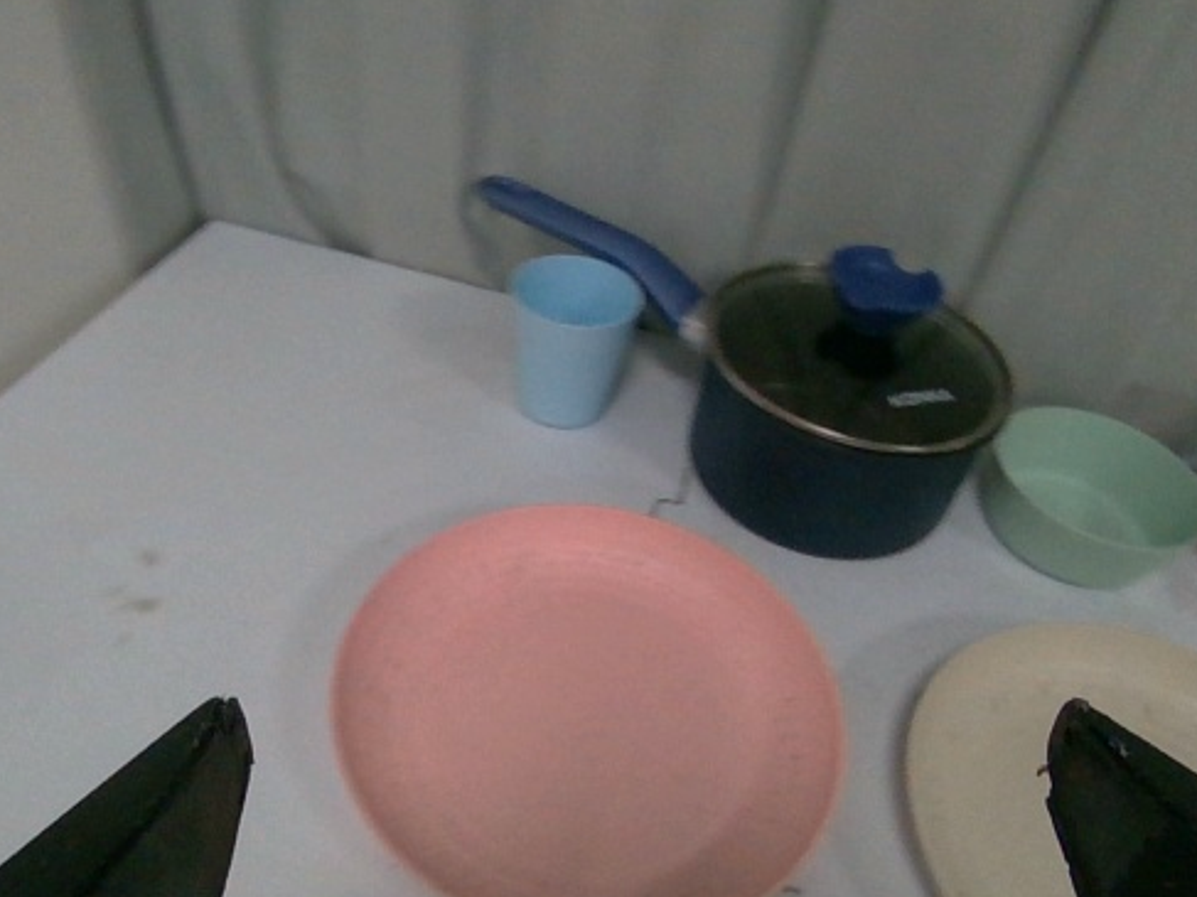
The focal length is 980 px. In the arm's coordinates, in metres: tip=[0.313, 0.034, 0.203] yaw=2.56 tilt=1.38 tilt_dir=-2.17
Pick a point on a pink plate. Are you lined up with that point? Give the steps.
Pink plate: pixel (583, 716)
Going straight down, the gripper lands: below the picture
Offset right in the picture ≈ 0.044 m
Offset up in the picture ≈ 0.215 m
Picture right, in the arm's axes = (cos(yaw), sin(yaw)) = (cos(2.56), sin(2.56)) = (-0.836, 0.549)
Picture up, in the arm's axes = (-sin(yaw), cos(yaw)) = (-0.549, -0.836)
Move = offset right * picture right + offset up * picture up = 0.044 * (-0.836, 0.549) + 0.215 * (-0.549, -0.836) = (-0.155, -0.156) m
Target = tip + move = (0.313, 0.034) + (-0.155, -0.156) = (0.158, -0.122) m
Length of the move = sqrt((-0.155)^2 + (-0.156)^2) = 0.220 m
Lined up (within 0.02 m)? 0.220 >= 0.02, so no
